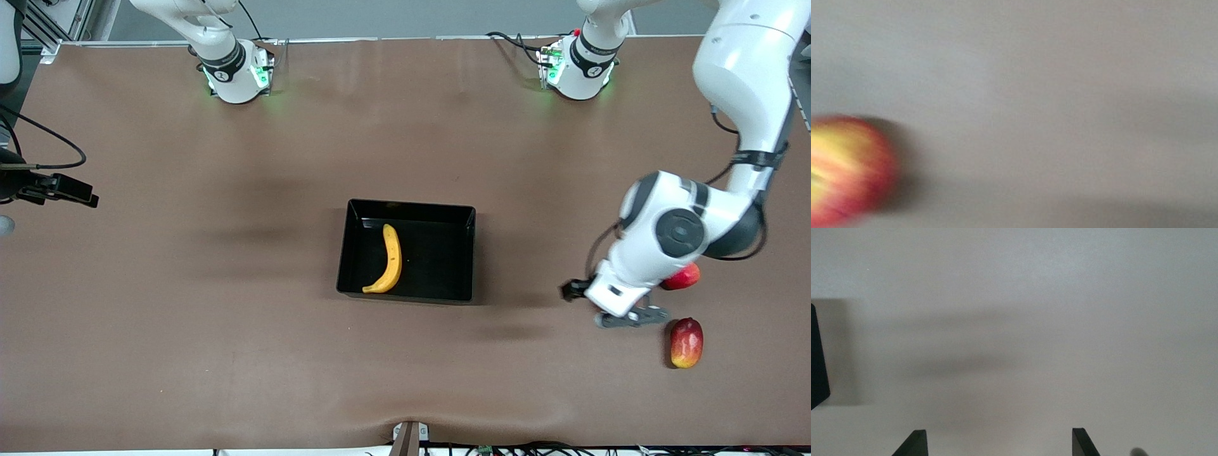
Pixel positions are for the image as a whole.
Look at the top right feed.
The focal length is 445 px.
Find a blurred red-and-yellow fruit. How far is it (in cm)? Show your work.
Location: (820, 175)
Edges: (811, 122), (837, 224)
Apparent size = sqrt((837 - 811)^2 + (224 - 122)^2) = 105 px
Real size: about 6.3 cm
Depth = focal length * real size / apparent size = 445 * 6.3 / 105 = 26.7 cm
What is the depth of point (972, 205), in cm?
31.6
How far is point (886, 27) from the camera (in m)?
0.306
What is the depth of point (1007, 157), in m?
0.313
